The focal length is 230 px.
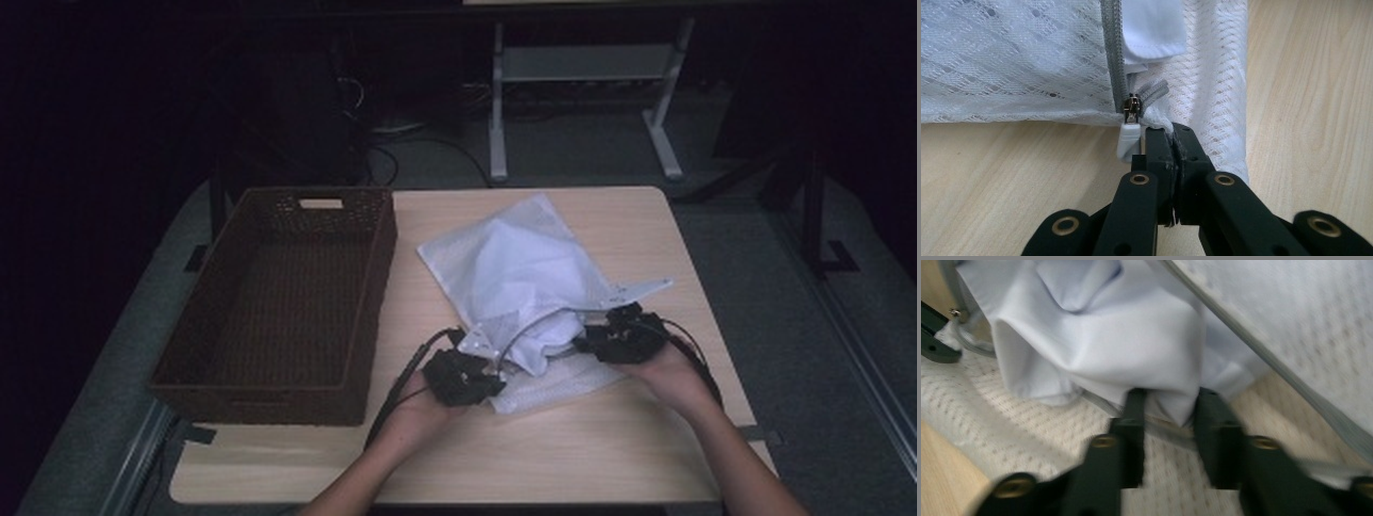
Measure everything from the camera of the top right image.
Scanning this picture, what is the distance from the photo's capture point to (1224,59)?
133mm

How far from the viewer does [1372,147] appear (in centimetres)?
14.2

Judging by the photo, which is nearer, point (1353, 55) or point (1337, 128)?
point (1337, 128)

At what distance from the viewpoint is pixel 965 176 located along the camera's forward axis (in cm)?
11.2

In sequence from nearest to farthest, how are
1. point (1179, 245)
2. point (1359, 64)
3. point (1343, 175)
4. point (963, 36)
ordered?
1. point (963, 36)
2. point (1179, 245)
3. point (1343, 175)
4. point (1359, 64)

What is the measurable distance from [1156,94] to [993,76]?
0.054 metres

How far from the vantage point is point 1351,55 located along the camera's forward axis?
0.170 meters

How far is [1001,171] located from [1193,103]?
0.103 m

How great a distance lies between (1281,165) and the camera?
13.2cm

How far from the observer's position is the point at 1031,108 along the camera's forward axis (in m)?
0.083

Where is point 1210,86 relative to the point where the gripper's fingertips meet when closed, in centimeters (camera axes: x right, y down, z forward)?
(2.4, -2.9, 0.9)

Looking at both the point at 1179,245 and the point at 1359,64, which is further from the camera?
the point at 1359,64

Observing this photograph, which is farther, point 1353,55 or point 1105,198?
point 1353,55

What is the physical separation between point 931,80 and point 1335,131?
0.201 metres

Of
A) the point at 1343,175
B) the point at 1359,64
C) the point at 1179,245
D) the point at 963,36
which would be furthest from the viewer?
the point at 1359,64

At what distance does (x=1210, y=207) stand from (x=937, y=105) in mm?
98

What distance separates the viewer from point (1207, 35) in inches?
5.80

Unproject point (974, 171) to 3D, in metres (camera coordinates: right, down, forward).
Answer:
(-0.085, 0.021, 0.113)

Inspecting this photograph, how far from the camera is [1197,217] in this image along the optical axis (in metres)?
0.077

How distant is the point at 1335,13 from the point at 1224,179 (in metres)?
0.206

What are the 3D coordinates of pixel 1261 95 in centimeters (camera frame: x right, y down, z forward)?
(7.4, -2.1, 14.9)

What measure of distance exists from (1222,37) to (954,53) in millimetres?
131

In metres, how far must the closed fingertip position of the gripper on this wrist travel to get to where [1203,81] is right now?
0.043

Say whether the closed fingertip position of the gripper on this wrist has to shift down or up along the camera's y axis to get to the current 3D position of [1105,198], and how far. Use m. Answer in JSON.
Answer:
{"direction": "down", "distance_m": 0.028}

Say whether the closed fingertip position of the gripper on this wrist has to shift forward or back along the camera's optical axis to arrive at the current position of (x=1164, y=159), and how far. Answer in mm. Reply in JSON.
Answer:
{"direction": "back", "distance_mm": 39}

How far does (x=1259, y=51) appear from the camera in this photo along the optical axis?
163mm

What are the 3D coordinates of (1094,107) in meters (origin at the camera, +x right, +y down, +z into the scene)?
(-0.019, -0.008, 0.083)
